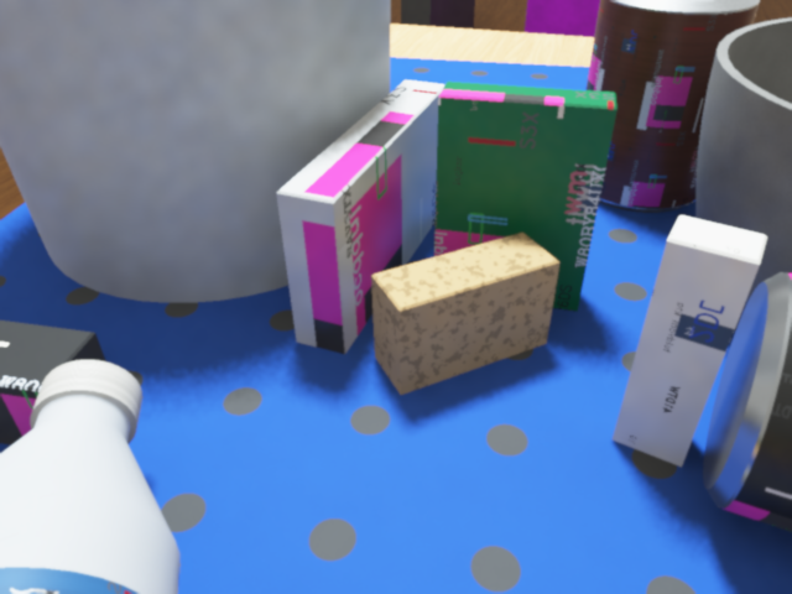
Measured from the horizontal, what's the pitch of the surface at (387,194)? Approximately 90°.
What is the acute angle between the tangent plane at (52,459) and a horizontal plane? Approximately 29°.
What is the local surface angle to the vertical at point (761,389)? Approximately 27°.
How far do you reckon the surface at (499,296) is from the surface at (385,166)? Approximately 3 in.
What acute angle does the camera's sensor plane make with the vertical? Approximately 37°.
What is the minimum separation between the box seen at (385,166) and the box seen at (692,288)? Approximately 4 in.
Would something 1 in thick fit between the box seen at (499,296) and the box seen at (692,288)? Yep.
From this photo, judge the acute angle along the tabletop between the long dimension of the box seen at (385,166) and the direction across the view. Approximately 68°.
